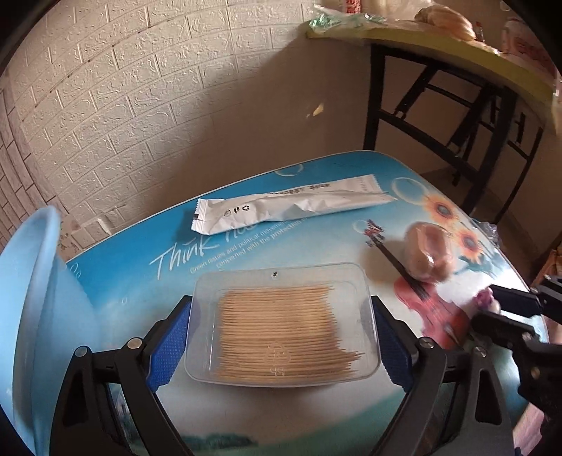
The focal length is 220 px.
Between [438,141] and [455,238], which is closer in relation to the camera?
[455,238]

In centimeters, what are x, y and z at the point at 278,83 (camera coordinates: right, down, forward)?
(-0.6, -42.8, 48.7)

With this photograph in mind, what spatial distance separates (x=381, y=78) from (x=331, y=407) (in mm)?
682

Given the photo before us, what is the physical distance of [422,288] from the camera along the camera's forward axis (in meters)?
0.130

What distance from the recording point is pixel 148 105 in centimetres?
40.2

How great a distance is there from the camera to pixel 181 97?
0.427m

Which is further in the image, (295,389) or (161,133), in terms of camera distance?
(161,133)

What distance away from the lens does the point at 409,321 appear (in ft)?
0.381

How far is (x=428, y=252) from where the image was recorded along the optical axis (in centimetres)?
12.2

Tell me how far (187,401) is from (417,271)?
0.562 ft

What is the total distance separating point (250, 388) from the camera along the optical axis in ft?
0.334

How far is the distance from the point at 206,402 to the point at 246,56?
642mm

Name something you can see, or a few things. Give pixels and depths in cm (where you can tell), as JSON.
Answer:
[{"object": "light blue basin", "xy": [31, 298]}, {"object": "picture-printed table", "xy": [140, 267], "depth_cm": 16.8}, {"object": "clear toothpick box", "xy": [281, 323]}, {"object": "white sachet", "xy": [281, 207], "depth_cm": 17.3}]

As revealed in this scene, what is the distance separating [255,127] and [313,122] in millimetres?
191

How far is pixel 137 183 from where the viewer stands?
54.4 cm

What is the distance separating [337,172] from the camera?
233 mm

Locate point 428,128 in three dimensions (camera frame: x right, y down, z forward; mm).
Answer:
(672, -496, 717)

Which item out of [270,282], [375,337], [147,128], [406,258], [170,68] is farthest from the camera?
[147,128]
